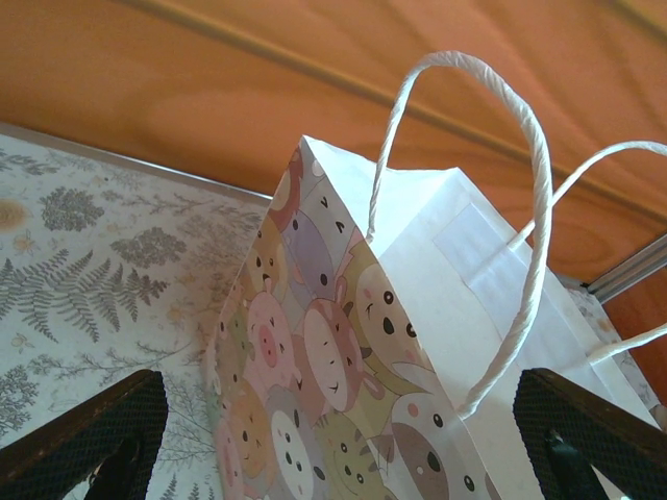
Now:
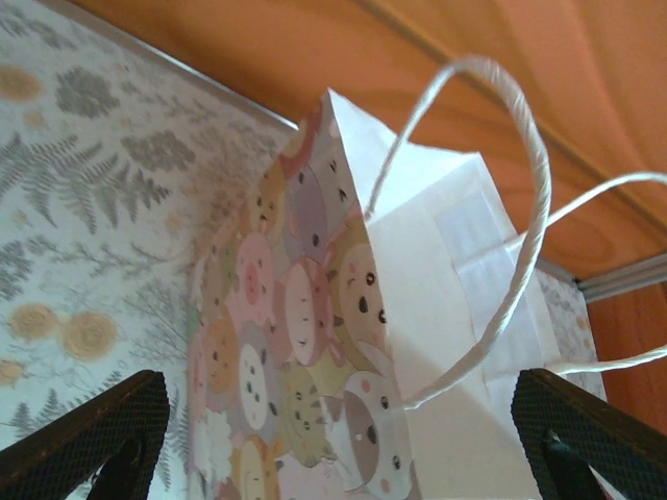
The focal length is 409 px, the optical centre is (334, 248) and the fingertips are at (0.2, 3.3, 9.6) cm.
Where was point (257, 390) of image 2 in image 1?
[298, 457]
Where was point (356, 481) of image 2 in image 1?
out of view
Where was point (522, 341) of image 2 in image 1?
[555, 335]
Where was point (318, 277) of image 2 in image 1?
[335, 315]
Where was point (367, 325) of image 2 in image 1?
[397, 345]
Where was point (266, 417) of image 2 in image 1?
[313, 485]
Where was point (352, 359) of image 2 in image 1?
[391, 387]
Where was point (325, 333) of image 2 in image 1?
[356, 369]
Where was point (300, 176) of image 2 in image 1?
[294, 223]
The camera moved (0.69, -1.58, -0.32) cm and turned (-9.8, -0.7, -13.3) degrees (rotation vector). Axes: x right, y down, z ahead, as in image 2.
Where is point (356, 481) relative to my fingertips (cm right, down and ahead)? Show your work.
Same point in image 1: out of view, so can't triangulate
Estimated depth ~ 16.6 cm
Right of the camera = (x - centre x) * depth / focal length = (356 - 334) * 16.6 / 409 = 0.9 cm
Down from the camera = (y - centre y) * depth / focal length = (481 - 248) * 16.6 / 409 = 9.5 cm
Offset = (right, down, depth) - fingertips = (0.9, 9.5, 16.6) - (0.2, 3.3, 9.6) = (0.7, 6.2, 7.0) cm
Between the fingers? no
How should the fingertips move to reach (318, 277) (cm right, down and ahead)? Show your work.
Same point in image 1: (335, 315)
Lens distortion: small
Without the rotation = (335, 315) rotated by (9.8, 0.7, 13.3) degrees = (333, 244)
Disparity in y = 244 - 277 = -33 px
Pixels from centre = 244 - 248 = -4 px
Depth = (focal length * move down - pixels from centre * move ahead) / disparity = (409 * (-1.58) - (-4) * (-0.32)) / (-33) = (-646.22 - 1.28) / (-33) = -647.5 / (-33) = 19.6 cm
Right of the camera = (x - centre x) * depth / focal length = (318 - 334) * 19.6 / 409 = -0.8 cm
Down from the camera = (y - centre y) * depth / focal length = (277 - 248) * 19.6 / 409 = 1.4 cm
Offset = (right, down, depth) - fingertips = (-0.8, 1.4, 19.6) - (0.2, 3.3, 9.6) = (-1.0, -1.9, 10.0) cm
Between the fingers? no
